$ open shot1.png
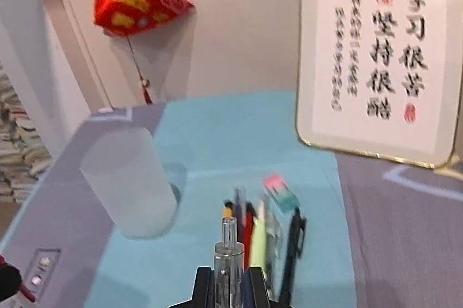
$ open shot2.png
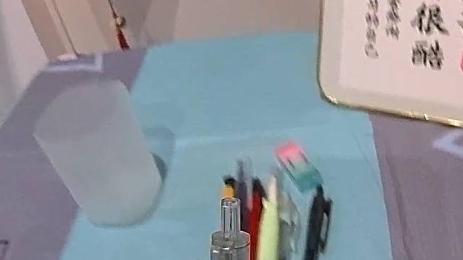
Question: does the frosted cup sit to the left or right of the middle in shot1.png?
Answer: left

